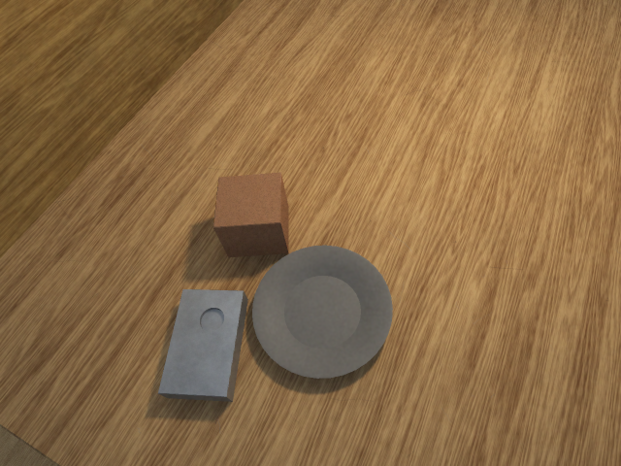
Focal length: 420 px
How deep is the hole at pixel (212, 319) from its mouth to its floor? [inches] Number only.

0.2

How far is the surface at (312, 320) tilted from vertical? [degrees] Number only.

90

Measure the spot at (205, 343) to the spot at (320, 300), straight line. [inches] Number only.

5.3

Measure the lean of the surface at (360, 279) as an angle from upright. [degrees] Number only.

68

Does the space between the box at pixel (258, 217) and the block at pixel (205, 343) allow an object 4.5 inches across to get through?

No

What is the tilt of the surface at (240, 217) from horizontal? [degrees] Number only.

0

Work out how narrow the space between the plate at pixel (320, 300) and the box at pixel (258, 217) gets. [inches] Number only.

0.4

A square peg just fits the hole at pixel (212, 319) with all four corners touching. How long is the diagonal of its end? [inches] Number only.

1.1

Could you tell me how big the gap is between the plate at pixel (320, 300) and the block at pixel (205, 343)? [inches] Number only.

0.4

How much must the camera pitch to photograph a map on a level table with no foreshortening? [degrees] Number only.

32

